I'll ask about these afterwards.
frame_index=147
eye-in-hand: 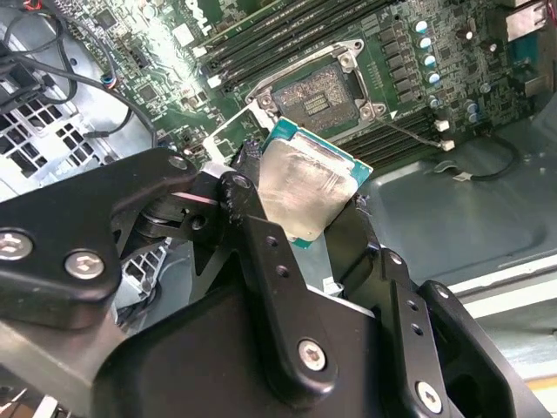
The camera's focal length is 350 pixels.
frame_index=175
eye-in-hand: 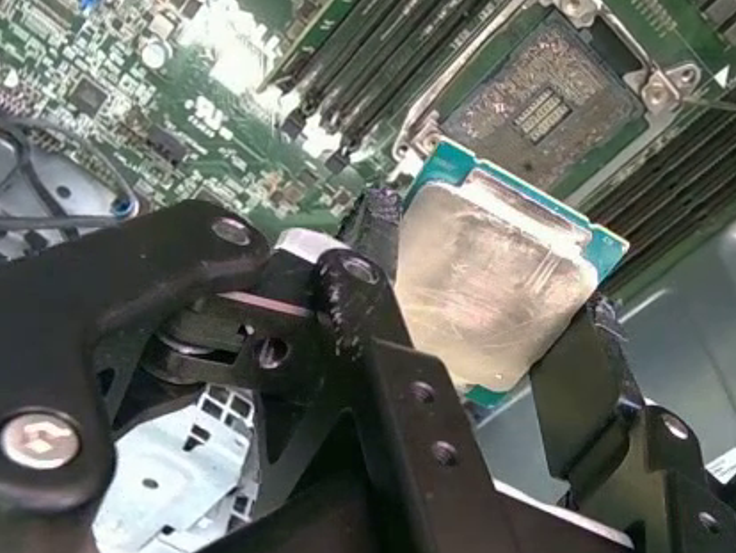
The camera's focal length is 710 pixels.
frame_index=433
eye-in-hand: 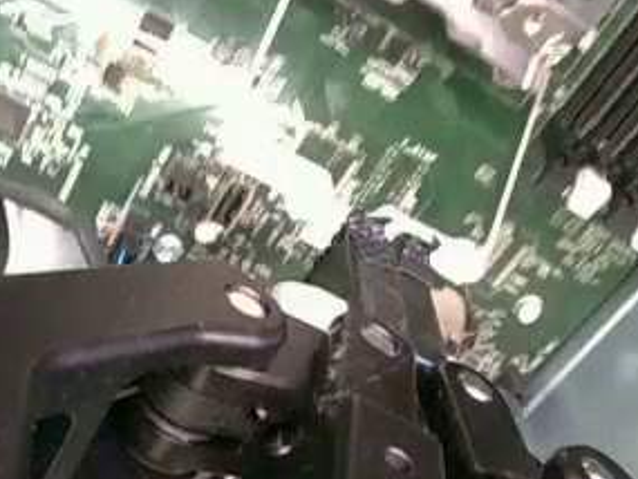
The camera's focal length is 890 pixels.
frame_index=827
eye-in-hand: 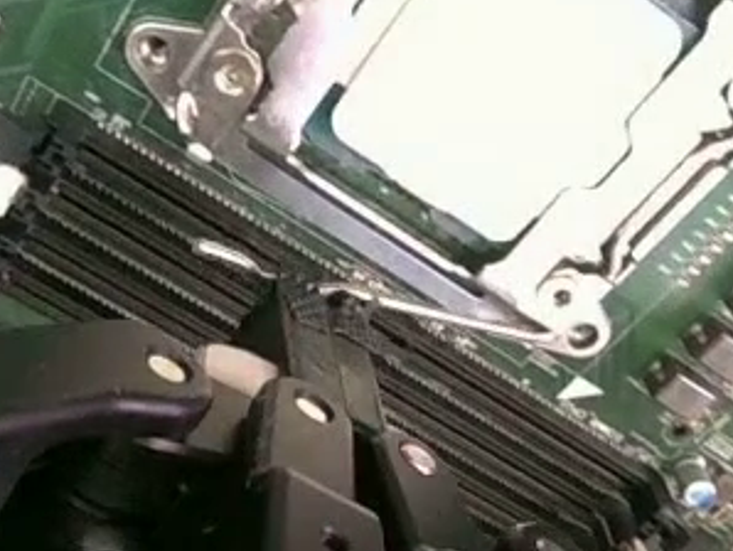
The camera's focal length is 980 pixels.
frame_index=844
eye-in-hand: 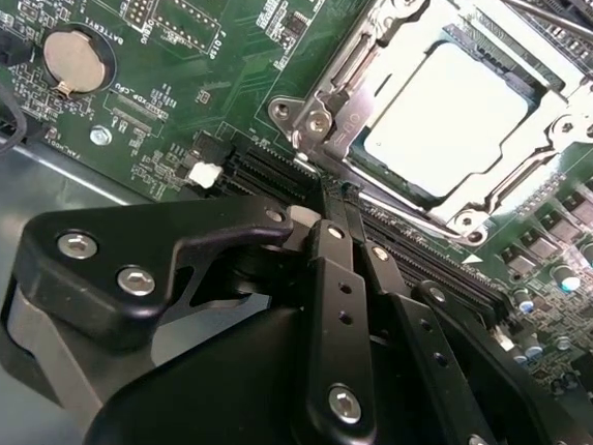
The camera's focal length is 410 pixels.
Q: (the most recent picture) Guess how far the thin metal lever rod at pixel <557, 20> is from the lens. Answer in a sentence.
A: I'd estimate 0.121 metres.
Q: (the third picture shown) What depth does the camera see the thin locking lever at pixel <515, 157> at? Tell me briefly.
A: Depth: 0.227 metres.
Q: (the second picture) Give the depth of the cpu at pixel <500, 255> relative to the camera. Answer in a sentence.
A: It's roughly 0.139 metres from the lens.
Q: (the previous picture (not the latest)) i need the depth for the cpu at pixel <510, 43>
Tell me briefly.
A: Close to 0.157 metres.
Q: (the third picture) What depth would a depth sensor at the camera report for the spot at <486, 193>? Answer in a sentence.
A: The spot at <486, 193> sits about 0.232 metres away.
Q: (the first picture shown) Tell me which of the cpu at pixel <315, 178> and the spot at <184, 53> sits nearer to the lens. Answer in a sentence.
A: That's the cpu at pixel <315, 178>.
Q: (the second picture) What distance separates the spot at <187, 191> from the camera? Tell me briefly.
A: 0.301 metres from the camera.
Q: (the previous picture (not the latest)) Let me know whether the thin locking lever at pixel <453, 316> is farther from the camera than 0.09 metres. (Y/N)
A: Y
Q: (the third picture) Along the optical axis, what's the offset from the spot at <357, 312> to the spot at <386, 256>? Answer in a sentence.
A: The spot at <386, 256> is farther by 0.025 metres.
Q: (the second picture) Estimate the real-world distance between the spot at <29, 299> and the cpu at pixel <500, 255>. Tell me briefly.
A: Straight line: 0.088 metres.
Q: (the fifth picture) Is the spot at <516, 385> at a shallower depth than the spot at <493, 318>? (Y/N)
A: Y
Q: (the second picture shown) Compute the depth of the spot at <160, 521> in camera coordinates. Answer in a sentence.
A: The depth is 0.288 metres.
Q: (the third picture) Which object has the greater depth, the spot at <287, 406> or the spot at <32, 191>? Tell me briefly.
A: The spot at <32, 191>, by depth.
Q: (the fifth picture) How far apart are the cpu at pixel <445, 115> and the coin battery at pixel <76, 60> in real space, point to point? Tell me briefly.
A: ~0.122 metres
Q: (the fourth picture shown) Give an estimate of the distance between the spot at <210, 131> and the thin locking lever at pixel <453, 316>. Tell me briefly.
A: ~0.057 metres
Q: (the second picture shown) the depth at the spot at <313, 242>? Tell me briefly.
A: Estimated at 0.126 metres.
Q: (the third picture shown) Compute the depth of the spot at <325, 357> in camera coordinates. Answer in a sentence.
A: That's 0.119 metres.
